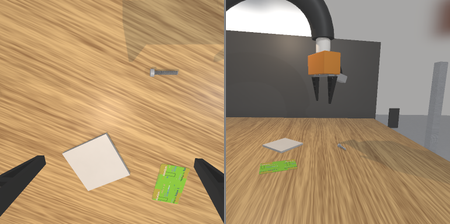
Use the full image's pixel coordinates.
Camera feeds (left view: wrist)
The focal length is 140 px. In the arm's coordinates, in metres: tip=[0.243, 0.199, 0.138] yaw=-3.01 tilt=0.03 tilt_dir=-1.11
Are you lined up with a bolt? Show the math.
Bolt: at (162, 72)
Spot straight below the gripper: (130, 103)
Gap right in the image: about 0.046 m
Gap up in the image: about 0.048 m
Image right, in the arm's axes = (cos(yaw), sin(yaw)) = (cos(-3.01), sin(-3.01)) = (-0.991, -0.131)
Image up, in the arm's axes = (-sin(yaw), cos(yaw)) = (0.131, -0.991)
Move = gap right * image right + gap up * image up = 0.046 * (-0.991, -0.131) + 0.048 * (0.131, -0.991) = (-0.039, -0.054) m
Target = tip + move = (0.243, 0.199) + (-0.039, -0.054) = (0.204, 0.145) m
Distance to move = sqrt((-0.039)^2 + (-0.054)^2) = 0.067 m
Lined up (within 0.02 m)? 0.067 >= 0.02, so no
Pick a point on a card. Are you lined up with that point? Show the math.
Card: at (170, 183)
Spot straight below the gripper: (130, 103)
Gap right in the image: about 0.076 m
Gap up in the image: about -0.155 m
Image right, in the arm's axes = (cos(yaw), sin(yaw)) = (cos(-3.01), sin(-3.01)) = (-0.991, -0.131)
Image up, in the arm's axes = (-sin(yaw), cos(yaw)) = (0.131, -0.991)
Move = gap right * image right + gap up * image up = 0.076 * (-0.991, -0.131) + (-0.155) * (0.131, -0.991) = (-0.096, 0.144) m
Target = tip + move = (0.243, 0.199) + (-0.096, 0.144) = (0.147, 0.343) m
Distance to move = sqrt((-0.096)^2 + 0.144^2) = 0.173 m
Lined up (within 0.02 m)? 0.173 >= 0.02, so no
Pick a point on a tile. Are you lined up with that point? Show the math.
Tile: at (96, 162)
Spot straight below the gripper: (130, 103)
Gap right in the image: about -0.062 m
Gap up in the image: about -0.110 m
Image right, in the arm's axes = (cos(yaw), sin(yaw)) = (cos(-3.01), sin(-3.01)) = (-0.991, -0.131)
Image up, in the arm's axes = (-sin(yaw), cos(yaw)) = (0.131, -0.991)
Move = gap right * image right + gap up * image up = -0.062 * (-0.991, -0.131) + (-0.110) * (0.131, -0.991) = (0.047, 0.117) m
Target = tip + move = (0.243, 0.199) + (0.047, 0.117) = (0.290, 0.316) m
Distance to move = sqrt(0.047^2 + 0.117^2) = 0.126 m
Lined up (within 0.02 m)? 0.126 >= 0.02, so no
